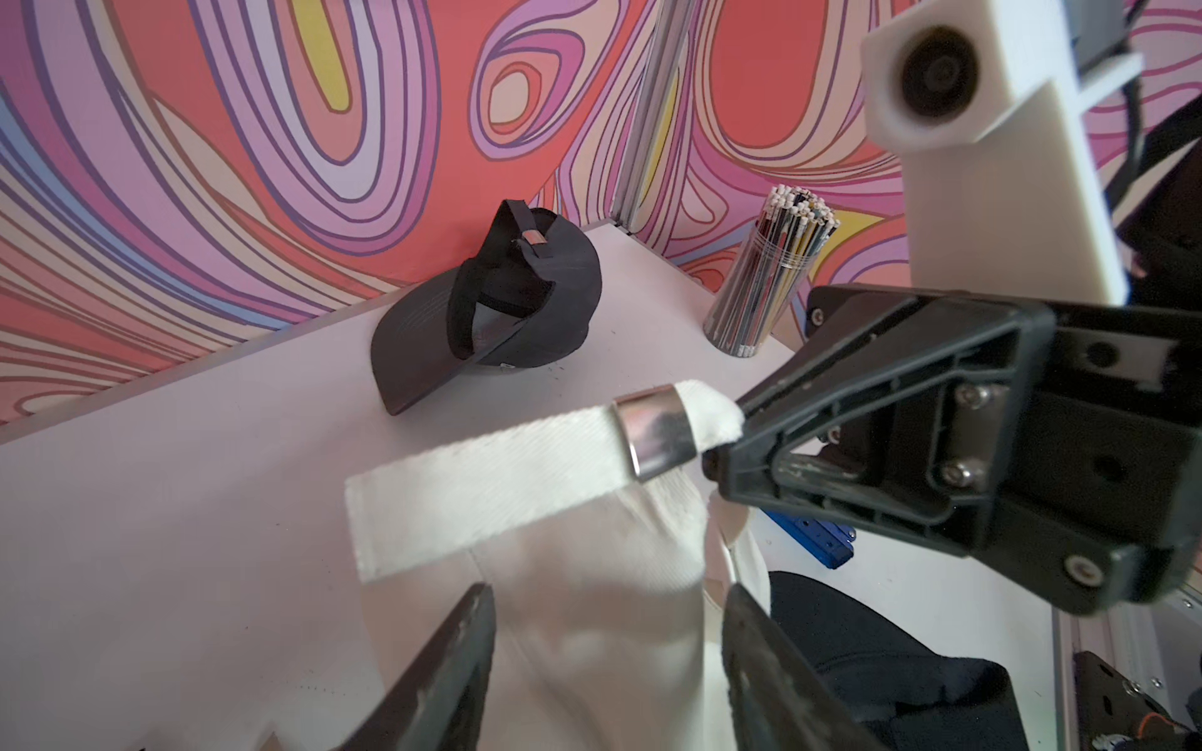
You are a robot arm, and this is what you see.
Query: Determine whether the metal buckle is wider than 0.03 m. True or false?
Result: false
Query: Camera-to-metal buckle range?
Result: Approximately 0.097 m.
